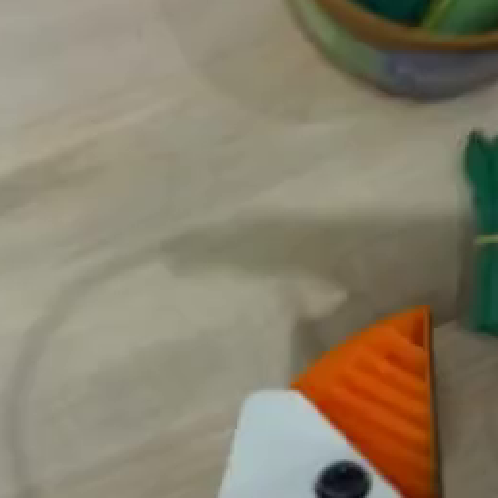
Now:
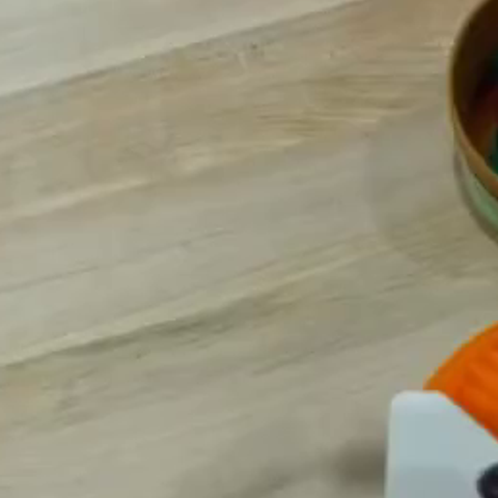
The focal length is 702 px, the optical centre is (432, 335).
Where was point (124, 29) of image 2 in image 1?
out of view
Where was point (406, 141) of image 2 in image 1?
out of view
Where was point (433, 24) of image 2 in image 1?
out of view
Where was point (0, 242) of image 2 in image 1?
out of view
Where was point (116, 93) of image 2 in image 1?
out of view
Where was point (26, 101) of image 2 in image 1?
out of view
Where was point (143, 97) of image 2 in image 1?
out of view
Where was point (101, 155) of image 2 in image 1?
out of view
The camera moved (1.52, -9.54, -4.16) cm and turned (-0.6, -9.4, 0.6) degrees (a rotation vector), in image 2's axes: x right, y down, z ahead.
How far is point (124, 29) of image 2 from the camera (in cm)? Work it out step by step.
Same point in image 1: out of view, so can't triangulate
Depth by eye ~ 41.1 cm
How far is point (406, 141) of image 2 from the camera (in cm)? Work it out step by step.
Same point in image 1: out of view, so can't triangulate
Depth by eye ~ 40.1 cm
